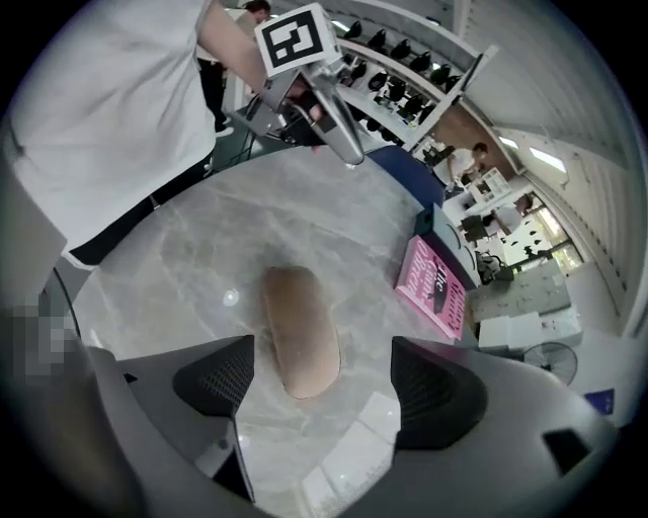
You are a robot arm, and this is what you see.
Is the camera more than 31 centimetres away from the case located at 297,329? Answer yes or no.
no

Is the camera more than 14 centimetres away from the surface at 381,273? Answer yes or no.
yes

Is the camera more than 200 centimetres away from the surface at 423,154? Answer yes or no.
yes

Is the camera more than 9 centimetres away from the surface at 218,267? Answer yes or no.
yes

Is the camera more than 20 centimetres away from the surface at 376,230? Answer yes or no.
yes

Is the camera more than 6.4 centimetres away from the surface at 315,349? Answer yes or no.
yes

